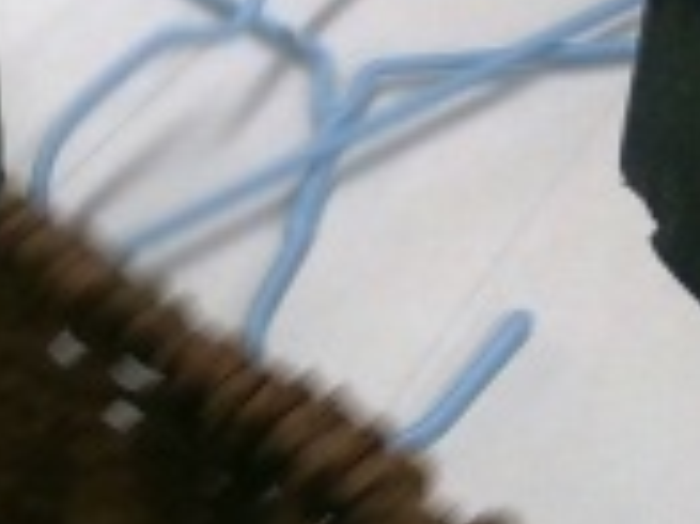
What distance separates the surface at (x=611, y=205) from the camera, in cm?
About 28.5 cm
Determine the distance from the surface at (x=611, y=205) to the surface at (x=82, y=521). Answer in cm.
About 16.0 cm
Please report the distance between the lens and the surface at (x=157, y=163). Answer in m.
About 0.274 m
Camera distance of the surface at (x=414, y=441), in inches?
About 9.7 in
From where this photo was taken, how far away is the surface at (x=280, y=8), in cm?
About 30.5 cm
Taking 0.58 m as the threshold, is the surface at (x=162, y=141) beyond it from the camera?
No
